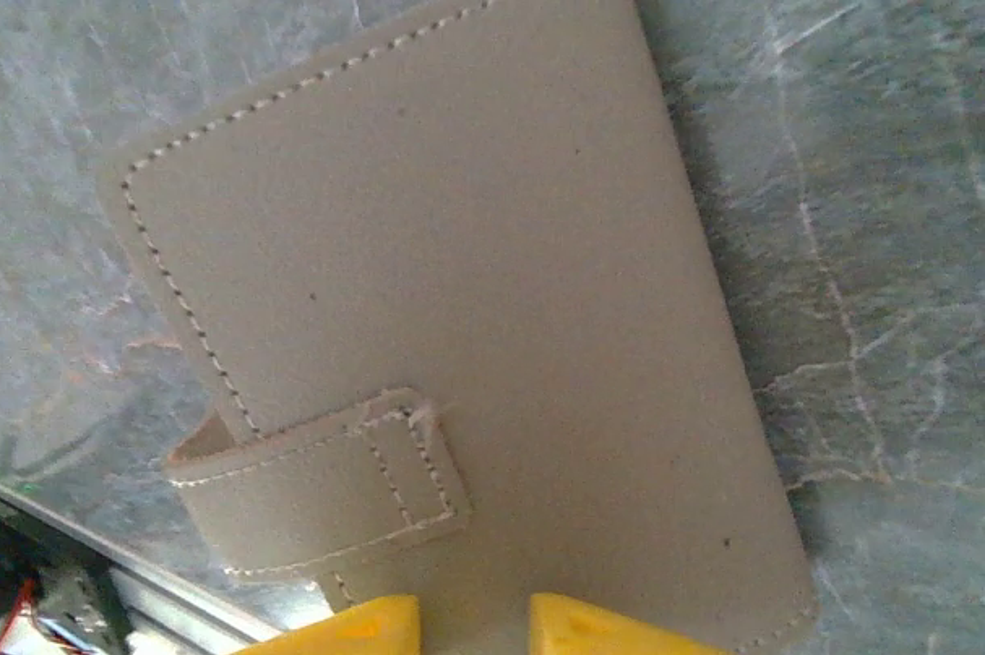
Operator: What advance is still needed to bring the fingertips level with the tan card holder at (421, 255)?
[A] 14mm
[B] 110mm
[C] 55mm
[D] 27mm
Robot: [A]
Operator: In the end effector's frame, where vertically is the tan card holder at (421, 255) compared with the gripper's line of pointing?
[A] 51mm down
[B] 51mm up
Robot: [B]
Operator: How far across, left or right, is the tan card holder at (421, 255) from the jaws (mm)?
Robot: 7mm to the left
